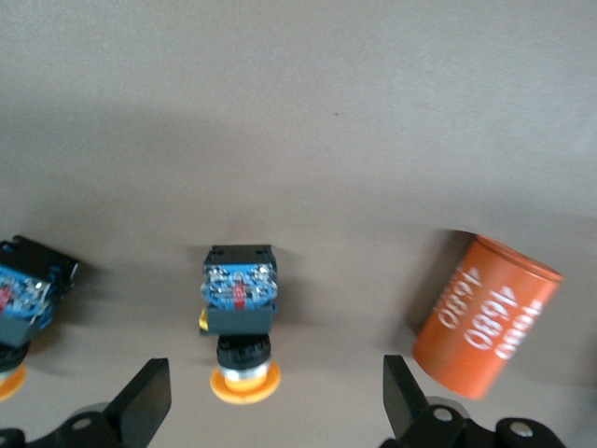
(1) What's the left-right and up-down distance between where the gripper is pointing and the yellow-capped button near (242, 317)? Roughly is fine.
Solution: left by 20 millimetres, up by 16 millimetres
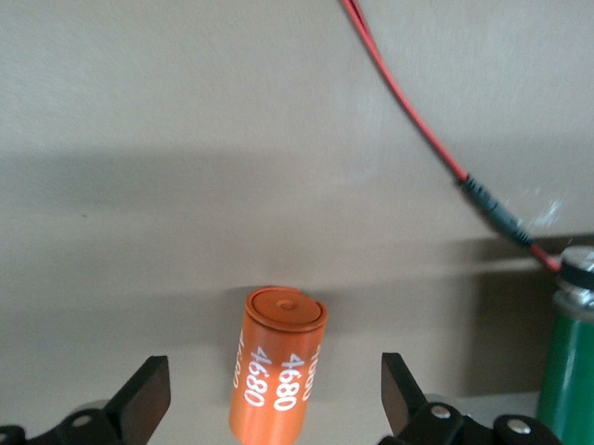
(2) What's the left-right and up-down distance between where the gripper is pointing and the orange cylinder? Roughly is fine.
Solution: left by 1 millimetre, down by 11 millimetres
